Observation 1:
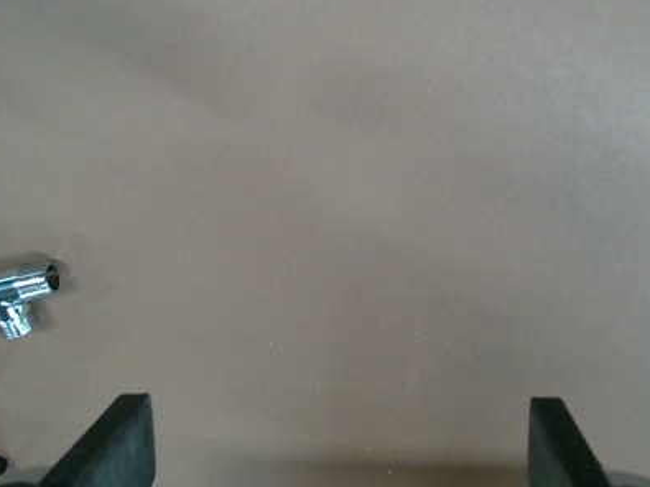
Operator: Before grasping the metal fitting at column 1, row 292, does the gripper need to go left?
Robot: yep
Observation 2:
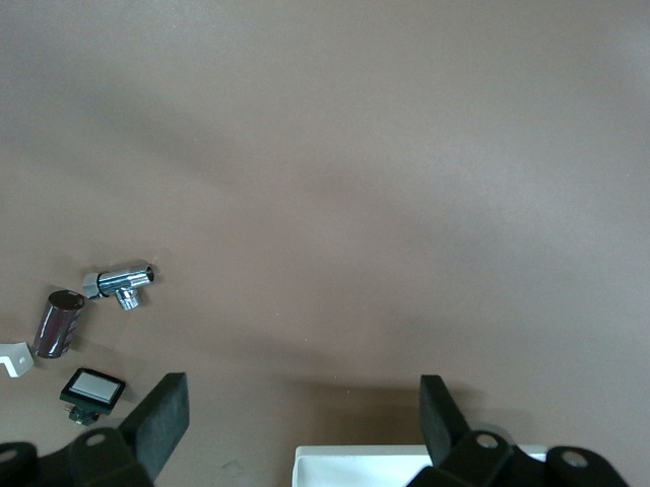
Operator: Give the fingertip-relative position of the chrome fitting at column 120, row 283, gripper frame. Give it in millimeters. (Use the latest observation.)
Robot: left 180mm; up 13mm; forward 194mm
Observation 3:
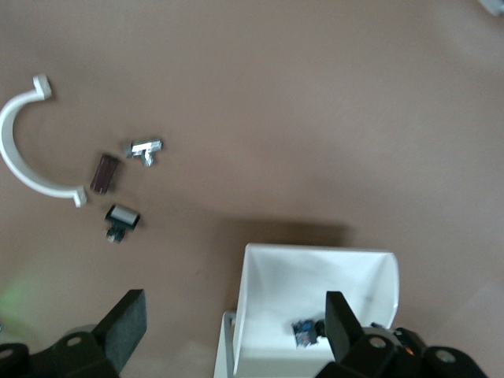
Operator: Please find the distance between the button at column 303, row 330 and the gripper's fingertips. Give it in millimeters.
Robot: 444mm
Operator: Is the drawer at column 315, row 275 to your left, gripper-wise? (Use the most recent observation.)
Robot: nope
